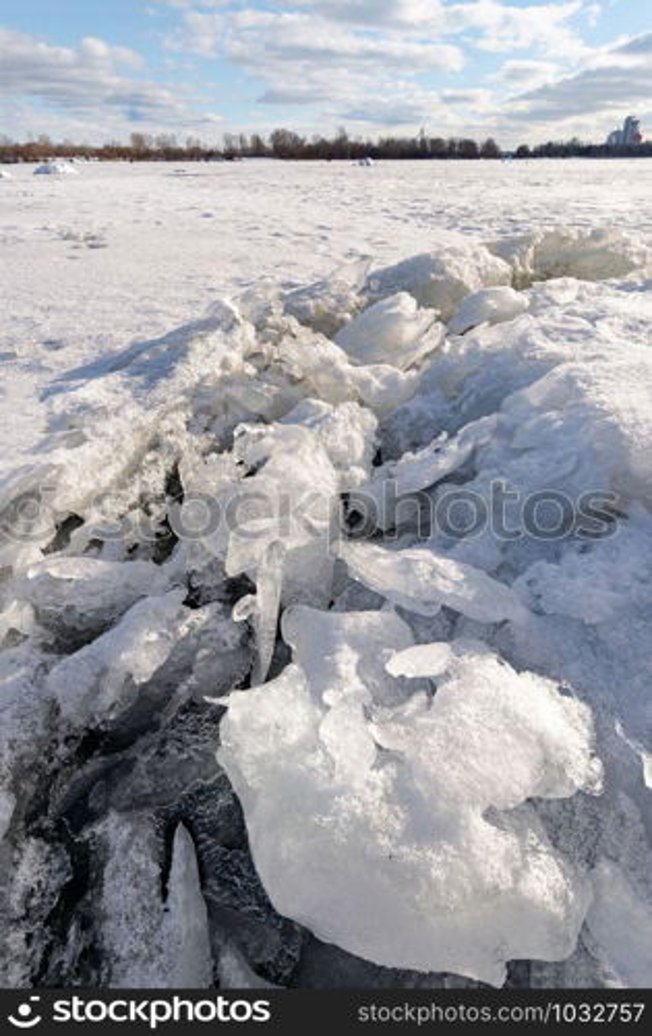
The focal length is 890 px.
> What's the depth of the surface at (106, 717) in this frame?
4.8 ft
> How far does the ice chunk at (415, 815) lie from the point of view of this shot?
3.8 ft
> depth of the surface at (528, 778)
4.0 ft
